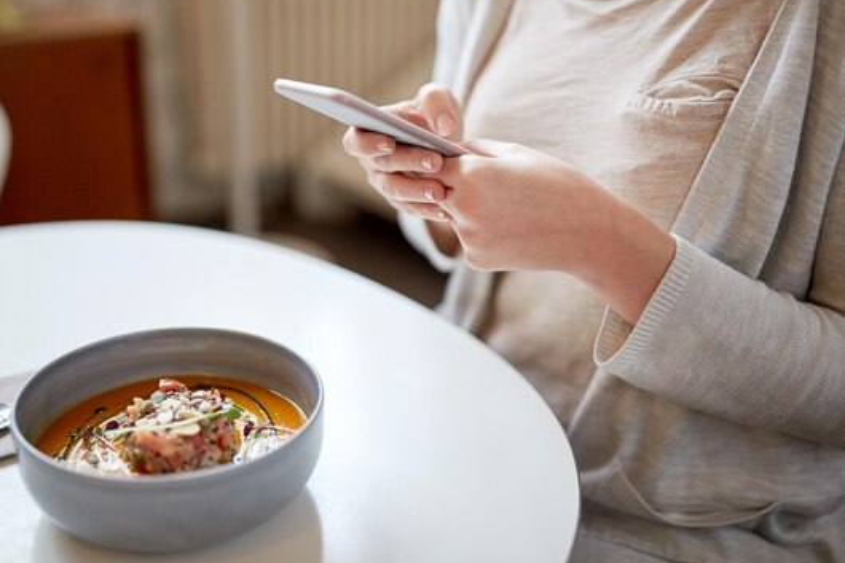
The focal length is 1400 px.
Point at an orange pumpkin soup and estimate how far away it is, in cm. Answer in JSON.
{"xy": [169, 426], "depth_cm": 75.4}
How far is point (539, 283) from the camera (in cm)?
104.5
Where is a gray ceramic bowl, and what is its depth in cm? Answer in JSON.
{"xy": [168, 495], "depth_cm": 71.6}
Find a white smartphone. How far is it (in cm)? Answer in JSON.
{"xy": [364, 115], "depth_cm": 79.9}
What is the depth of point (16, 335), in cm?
97.3
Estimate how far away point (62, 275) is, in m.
1.07
